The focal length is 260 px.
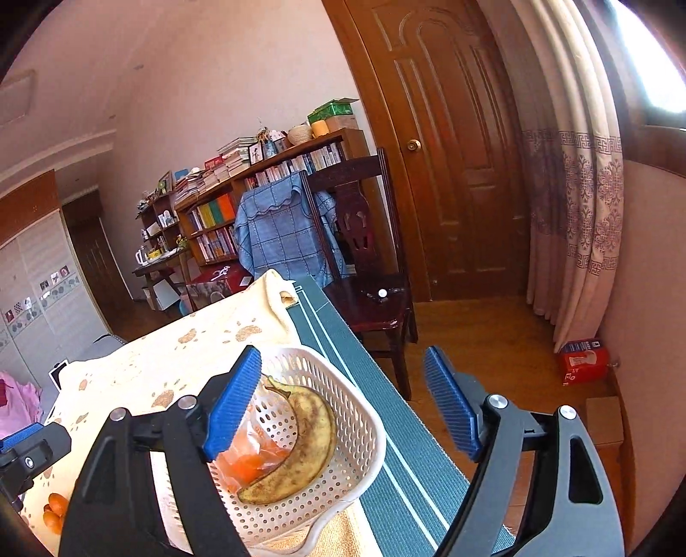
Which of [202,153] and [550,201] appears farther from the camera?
[202,153]

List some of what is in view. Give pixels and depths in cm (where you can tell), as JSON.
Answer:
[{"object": "wooden chair", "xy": [368, 274], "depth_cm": 124.4}, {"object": "teal runner", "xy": [390, 426]}, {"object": "bagged orange", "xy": [248, 462], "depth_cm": 16.2}, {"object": "basket", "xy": [360, 411], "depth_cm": 15.4}, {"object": "banana", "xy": [309, 446], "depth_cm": 16.6}]

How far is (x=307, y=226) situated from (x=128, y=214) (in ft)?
11.488

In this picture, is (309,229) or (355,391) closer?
(355,391)

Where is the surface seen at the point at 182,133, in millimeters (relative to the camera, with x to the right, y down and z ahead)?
(-1400, -1318, 1774)

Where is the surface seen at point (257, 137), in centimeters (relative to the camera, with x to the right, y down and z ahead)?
(-49.0, -85.6, 135.0)

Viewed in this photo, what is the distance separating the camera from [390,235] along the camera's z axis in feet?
4.714

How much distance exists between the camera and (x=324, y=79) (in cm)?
118.2

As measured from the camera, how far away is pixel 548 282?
93.5cm

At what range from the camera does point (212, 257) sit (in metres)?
2.024

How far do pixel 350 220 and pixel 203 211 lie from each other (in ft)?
4.520

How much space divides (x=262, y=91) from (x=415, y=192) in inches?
46.48

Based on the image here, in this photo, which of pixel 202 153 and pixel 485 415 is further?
pixel 202 153

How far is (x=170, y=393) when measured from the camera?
28.8 cm

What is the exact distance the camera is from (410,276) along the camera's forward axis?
5.133ft

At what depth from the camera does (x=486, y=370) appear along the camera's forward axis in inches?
38.29

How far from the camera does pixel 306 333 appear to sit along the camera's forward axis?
1.223 feet

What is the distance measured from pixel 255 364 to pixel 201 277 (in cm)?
196.3
